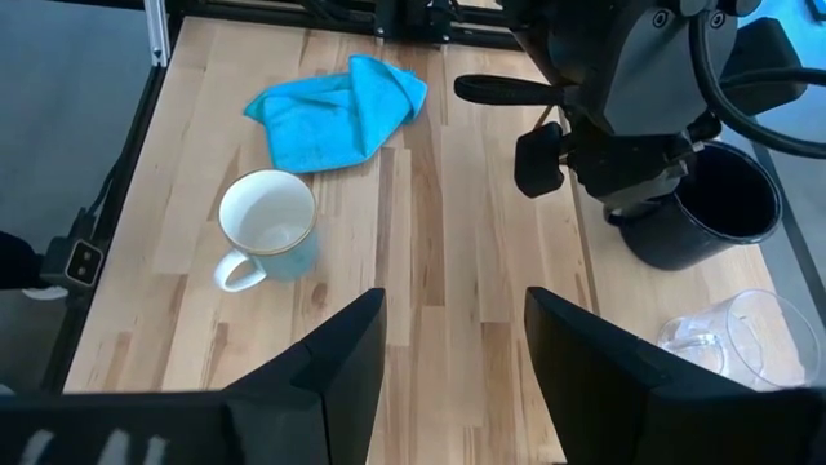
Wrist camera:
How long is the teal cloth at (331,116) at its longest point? about 0.245 meters
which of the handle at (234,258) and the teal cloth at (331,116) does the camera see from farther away the teal cloth
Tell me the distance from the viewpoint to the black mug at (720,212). about 0.396 meters
